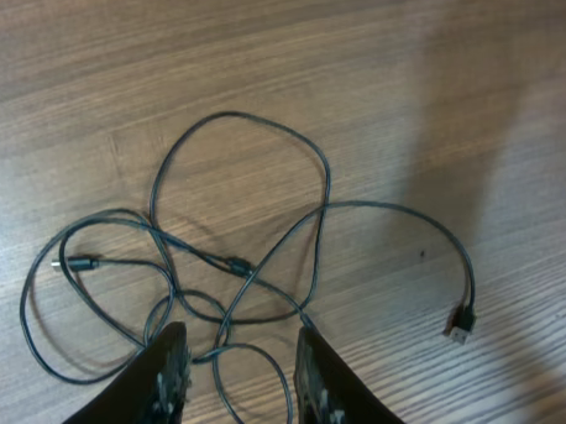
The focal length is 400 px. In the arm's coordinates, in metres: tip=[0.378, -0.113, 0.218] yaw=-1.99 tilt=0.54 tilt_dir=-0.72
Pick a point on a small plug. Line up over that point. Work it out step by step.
Small plug: at (464, 319)
Going straight down, the gripper lands at: (196, 259)
Error right in the image ≈ 0.239 m
Error up in the image ≈ -0.055 m
Image right, in the arm's axes = (cos(yaw), sin(yaw)) = (cos(-1.99), sin(-1.99)) = (-0.407, -0.913)
Image up, in the arm's axes = (-sin(yaw), cos(yaw)) = (0.913, -0.407)
Move = error right × image right + error up × image up = 0.239 × (-0.407, -0.913) + (-0.055) × (0.913, -0.407) = (-0.147, -0.196) m
Goal = tip + move = (0.378, -0.113) + (-0.147, -0.196) = (0.231, -0.309) m
Length of the move = √((-0.147)² + (-0.196)²) = 0.245 m
Lined up already (within 0.02 m)? 0.245 ≥ 0.02, so no
